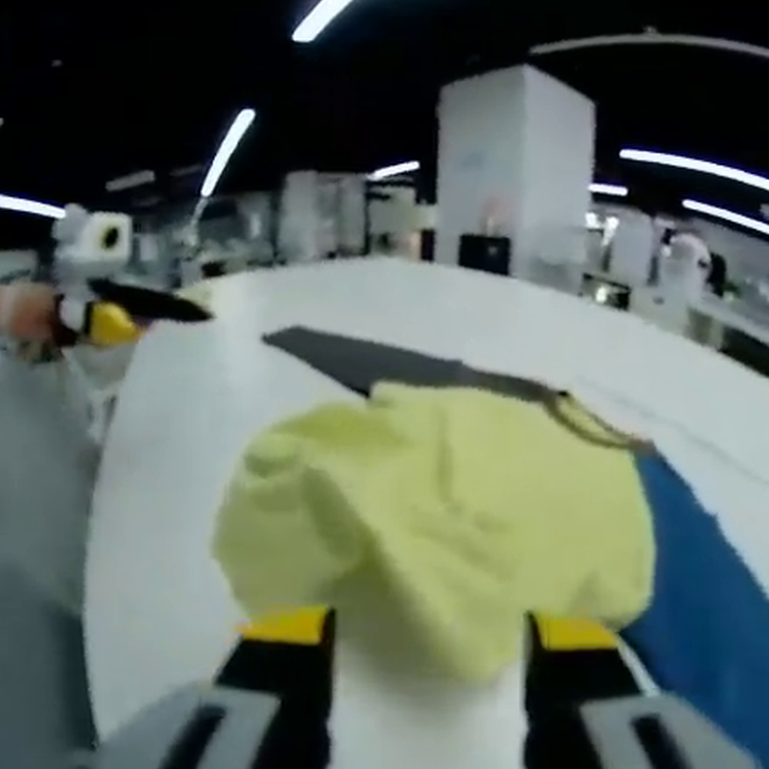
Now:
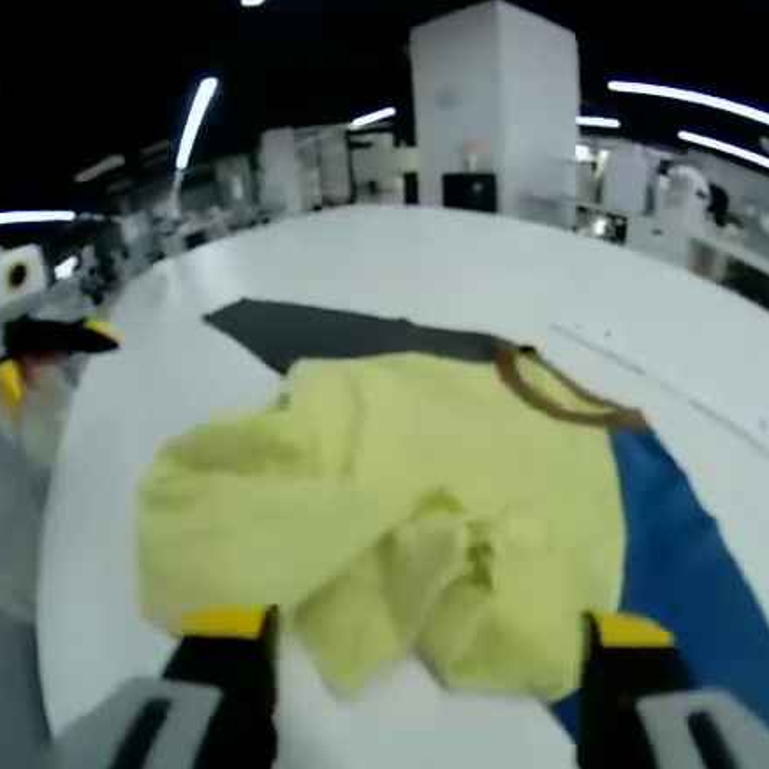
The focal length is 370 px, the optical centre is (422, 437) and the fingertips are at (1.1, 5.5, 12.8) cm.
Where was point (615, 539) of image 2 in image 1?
[645, 541]
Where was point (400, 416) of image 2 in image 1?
[476, 432]
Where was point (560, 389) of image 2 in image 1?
[592, 424]
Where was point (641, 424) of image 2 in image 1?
[655, 452]
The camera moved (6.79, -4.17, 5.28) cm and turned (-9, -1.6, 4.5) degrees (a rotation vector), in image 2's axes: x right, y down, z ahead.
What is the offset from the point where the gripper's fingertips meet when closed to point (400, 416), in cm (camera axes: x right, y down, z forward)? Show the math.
In image 1: (476, 432)
Lens distortion: small
Corrected for the turn = (476, 432) rotated by (9, 1.6, -4.5) degrees = (485, 368)
Shift in x = 485 − 400 = 85 px
Pixels from centre = 485 − 422 = 63 px
Depth = (focal length × move right − pixels from centre × move ahead) / shift = (370 × 6.79 − 63 × 5.28) / 85 = (2512.3 − 332.64) / 85 = 2179.66 / 85 = 25.6 cm
Right of the camera = (x − centre x) × depth / focal length = (400 − 422) × 25.6 / 370 = -1.5 cm
Down from the camera = (y − centre y) × depth / focal length = (416 − 437) × 25.6 / 370 = -1.5 cm
Offset = (right, down, depth) − fingertips = (-1.5, -1.5, 25.6) − (1.1, 5.5, 12.8) = (-2.6, -7.0, 12.8) cm
Would closing now pinch that exact spot? no
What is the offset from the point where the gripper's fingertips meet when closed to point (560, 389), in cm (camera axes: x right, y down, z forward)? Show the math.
In image 1: (592, 424)
Lens distortion: too large to triangulate
Depth by eye ≈ 28.0 cm
Right of the camera ≈ 11.0 cm
Down from the camera ≈ -3.8 cm
Offset = (right, down, depth) − fingertips = (11.0, -3.8, 28.0) − (1.1, 5.5, 12.8) = (9.9, -9.3, 15.2) cm
Would closing now pinch that exact spot? no
